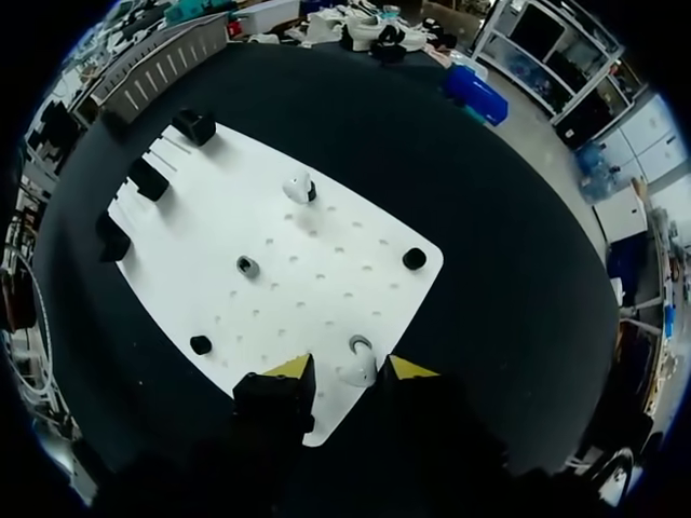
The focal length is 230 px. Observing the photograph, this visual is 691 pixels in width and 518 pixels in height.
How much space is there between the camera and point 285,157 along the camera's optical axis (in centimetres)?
14.8

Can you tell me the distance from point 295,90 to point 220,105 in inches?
3.27

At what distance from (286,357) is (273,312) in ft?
0.093

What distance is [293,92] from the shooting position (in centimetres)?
17.1

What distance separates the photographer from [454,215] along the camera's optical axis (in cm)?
15.7

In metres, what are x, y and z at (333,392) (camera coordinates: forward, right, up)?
(0.123, -0.010, -0.073)

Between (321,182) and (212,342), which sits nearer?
(212,342)

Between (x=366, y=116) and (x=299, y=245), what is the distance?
13.5cm

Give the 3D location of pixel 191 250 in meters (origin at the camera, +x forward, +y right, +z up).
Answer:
(0.131, -0.111, 0.014)

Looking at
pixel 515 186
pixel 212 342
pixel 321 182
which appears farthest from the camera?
pixel 515 186

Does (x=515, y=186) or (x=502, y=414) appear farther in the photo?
(x=515, y=186)

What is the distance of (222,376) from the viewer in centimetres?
11.9

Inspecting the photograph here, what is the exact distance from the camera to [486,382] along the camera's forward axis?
0.449 ft

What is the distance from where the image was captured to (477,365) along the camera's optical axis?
5.46 inches

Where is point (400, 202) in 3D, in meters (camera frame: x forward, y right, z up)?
(0.155, 0.035, 0.049)

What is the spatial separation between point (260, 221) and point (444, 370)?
0.159m

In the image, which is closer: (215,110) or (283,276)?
(283,276)

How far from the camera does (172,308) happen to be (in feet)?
0.405

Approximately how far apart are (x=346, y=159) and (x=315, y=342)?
132 mm

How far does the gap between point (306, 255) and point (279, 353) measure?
62 millimetres

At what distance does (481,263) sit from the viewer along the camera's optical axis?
0.152 meters

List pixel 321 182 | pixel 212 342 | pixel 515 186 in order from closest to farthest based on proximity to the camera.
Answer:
pixel 212 342
pixel 321 182
pixel 515 186

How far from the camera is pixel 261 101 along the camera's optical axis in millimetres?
167
